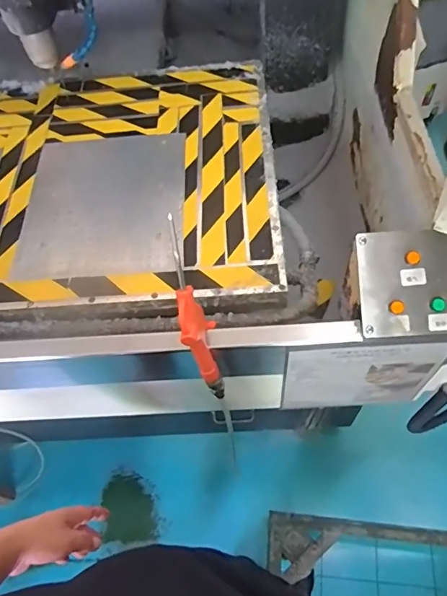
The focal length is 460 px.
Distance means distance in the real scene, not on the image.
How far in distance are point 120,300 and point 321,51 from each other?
2.575 ft

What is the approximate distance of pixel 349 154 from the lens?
1.107 meters

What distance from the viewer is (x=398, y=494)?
51.73 inches

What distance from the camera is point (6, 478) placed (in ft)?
4.919

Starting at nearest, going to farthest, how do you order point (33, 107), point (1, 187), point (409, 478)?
point (1, 187)
point (33, 107)
point (409, 478)

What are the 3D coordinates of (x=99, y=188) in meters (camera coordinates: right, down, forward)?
(-0.224, -0.198, 0.828)

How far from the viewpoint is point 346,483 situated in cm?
136.9

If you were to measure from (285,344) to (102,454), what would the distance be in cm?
99.7

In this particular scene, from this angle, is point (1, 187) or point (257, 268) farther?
point (1, 187)

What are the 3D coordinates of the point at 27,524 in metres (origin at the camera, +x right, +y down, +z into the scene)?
(-0.234, 0.271, 0.546)

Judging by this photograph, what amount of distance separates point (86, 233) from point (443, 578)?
1.152 meters

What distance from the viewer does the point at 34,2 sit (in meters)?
0.757

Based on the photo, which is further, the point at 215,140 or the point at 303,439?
the point at 303,439

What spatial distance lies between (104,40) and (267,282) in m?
0.898

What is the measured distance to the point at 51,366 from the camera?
654 mm

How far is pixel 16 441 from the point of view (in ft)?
4.921

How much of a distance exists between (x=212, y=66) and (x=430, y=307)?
0.734 meters

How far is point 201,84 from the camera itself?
3.146ft

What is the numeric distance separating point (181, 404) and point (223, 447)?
69.8 centimetres

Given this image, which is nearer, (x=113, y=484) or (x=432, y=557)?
(x=432, y=557)

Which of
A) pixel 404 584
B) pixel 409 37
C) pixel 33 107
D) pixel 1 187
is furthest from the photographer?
pixel 404 584

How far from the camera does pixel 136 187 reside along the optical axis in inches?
32.40

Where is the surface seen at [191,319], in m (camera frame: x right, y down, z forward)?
(-0.036, 0.024, 0.519)
